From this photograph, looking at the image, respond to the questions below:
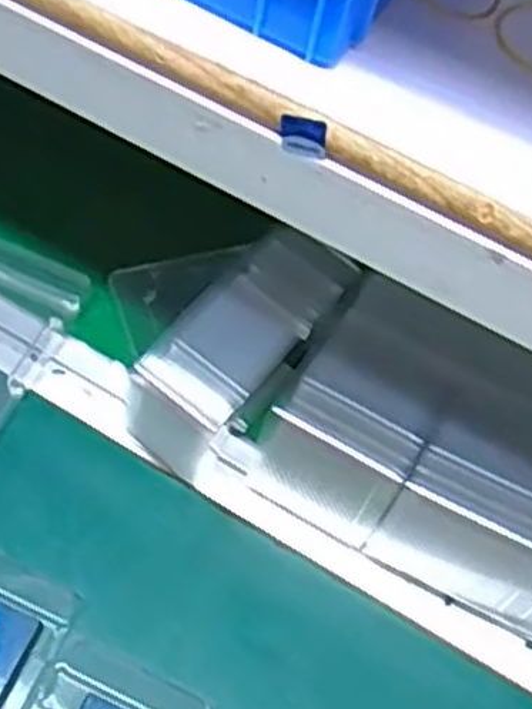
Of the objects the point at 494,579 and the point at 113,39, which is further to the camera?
the point at 494,579

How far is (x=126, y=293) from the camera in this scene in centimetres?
57.5

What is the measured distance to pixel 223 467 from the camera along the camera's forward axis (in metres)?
0.514

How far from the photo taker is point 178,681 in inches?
17.65

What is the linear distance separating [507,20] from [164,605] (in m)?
0.306

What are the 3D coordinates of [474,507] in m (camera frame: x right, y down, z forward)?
(0.098, 0.073, 0.461)

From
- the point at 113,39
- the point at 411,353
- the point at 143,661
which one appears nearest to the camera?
the point at 113,39

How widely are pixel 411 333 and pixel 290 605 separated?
15.2cm

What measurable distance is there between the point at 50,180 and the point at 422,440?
0.555m

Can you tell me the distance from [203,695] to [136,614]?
0.051 meters

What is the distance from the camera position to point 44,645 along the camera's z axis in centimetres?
44.4

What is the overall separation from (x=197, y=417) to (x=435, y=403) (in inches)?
4.65

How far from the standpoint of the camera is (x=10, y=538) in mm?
476

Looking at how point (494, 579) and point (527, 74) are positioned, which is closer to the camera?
point (527, 74)

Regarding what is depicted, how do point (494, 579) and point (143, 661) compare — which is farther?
point (494, 579)

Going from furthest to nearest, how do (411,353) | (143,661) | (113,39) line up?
(411,353), (143,661), (113,39)

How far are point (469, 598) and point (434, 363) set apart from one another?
12.4 cm

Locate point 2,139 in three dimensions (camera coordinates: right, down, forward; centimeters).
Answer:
(-24.2, -19.6, 86.4)

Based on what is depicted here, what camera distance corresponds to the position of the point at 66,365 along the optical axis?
54.4 centimetres

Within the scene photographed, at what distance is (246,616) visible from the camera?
1.554 ft

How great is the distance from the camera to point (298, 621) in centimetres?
47.7

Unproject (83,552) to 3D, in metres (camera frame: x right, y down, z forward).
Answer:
(-0.093, 0.101, 0.479)

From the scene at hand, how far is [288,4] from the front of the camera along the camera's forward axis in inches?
13.78
